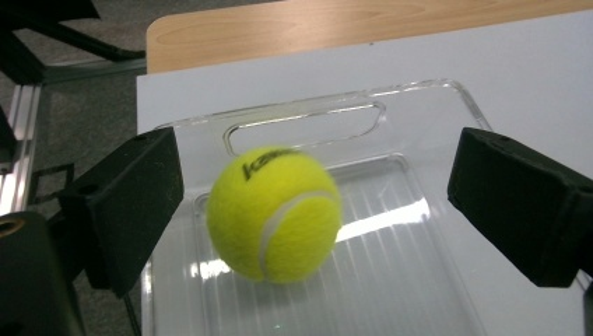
The tray at (386, 290) should sit in the middle of the final image. Adding canvas is not allowed, only trimming: which side, left or right?
1. right 2. left
2. left
If the image is split into two equal columns numbered 0 and 1 from the left, which holds the tray at (386, 290), column 0 or column 1?
1. column 0 2. column 1
2. column 1
